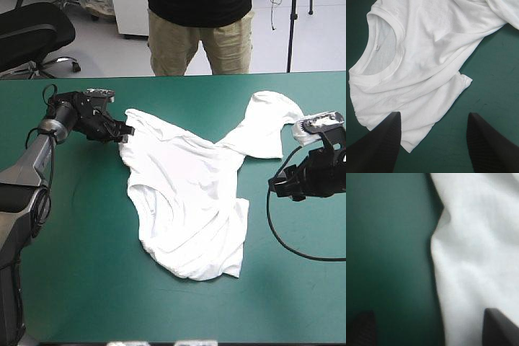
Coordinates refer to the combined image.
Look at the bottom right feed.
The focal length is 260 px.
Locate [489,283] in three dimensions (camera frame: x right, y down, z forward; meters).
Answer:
(0.029, 0.012, 0.137)

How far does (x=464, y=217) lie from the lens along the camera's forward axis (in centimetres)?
13.4

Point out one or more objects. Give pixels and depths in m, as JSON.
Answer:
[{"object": "T-shirt", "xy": [514, 251], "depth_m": 0.144}]

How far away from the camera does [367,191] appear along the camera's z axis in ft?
0.44

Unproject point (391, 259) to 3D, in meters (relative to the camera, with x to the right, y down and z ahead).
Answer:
(-0.021, 0.000, 0.135)

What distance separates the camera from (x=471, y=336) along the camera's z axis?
0.450ft

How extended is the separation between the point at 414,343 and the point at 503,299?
51 millimetres

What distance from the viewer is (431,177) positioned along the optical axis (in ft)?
0.47

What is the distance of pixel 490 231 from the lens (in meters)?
0.14

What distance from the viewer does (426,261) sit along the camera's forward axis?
5.43 inches

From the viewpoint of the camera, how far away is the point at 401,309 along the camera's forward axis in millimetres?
133

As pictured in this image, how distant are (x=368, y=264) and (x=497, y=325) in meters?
0.07

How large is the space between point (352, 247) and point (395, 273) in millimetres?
25

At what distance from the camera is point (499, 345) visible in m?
0.10
